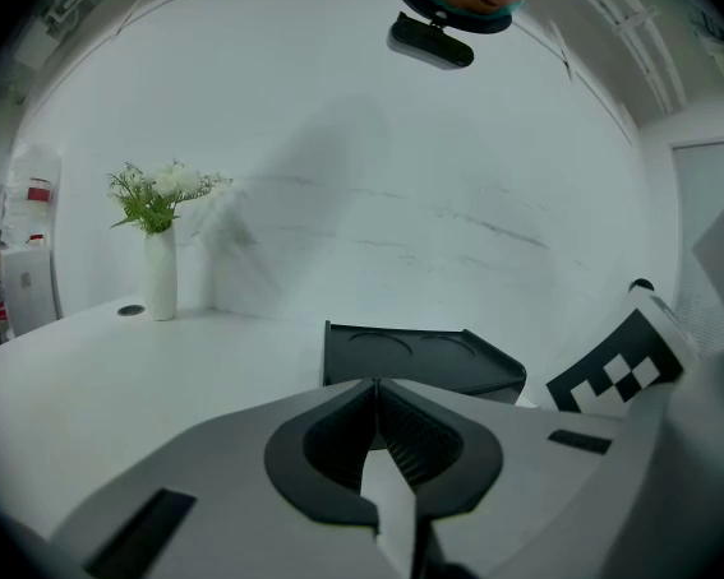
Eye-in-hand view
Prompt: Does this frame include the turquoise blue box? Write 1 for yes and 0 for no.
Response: 0

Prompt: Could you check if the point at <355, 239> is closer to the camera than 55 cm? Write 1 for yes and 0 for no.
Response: 1

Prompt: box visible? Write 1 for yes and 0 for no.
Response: 1

